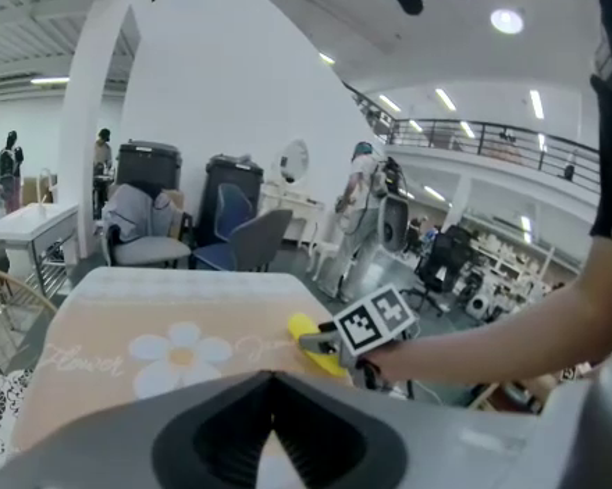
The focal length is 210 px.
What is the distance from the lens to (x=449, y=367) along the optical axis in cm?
21.1

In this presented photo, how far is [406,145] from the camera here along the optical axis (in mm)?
4678

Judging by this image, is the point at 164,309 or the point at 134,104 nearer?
the point at 164,309

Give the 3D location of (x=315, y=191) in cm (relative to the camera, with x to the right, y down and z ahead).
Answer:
(14.9, -83.4, 326.3)

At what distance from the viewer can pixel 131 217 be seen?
103.3 centimetres

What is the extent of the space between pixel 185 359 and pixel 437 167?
17.565 feet

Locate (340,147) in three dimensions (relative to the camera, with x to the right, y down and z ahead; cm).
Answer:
(56.3, -152.6, 323.9)

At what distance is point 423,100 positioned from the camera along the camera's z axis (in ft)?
19.30

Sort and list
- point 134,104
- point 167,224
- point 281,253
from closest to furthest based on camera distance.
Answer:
point 167,224
point 134,104
point 281,253

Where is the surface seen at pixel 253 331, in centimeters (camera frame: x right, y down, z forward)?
(-10.6, 18.2, 40.3)

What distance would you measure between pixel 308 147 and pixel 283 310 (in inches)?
114.39

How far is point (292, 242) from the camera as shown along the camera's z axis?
3.40 metres

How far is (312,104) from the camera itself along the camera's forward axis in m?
2.74

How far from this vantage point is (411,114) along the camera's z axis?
249.21 inches

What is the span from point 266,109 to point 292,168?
2.880 ft

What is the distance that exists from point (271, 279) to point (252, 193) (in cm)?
156.8

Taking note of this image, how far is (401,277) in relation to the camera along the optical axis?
3.46m

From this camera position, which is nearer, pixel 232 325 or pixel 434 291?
pixel 232 325

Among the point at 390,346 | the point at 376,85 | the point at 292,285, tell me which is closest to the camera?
the point at 390,346

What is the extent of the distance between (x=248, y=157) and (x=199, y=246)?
100.0 centimetres

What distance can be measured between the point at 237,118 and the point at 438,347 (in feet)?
9.29

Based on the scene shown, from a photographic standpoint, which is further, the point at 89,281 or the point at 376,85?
the point at 376,85

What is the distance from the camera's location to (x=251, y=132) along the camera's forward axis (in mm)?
2445
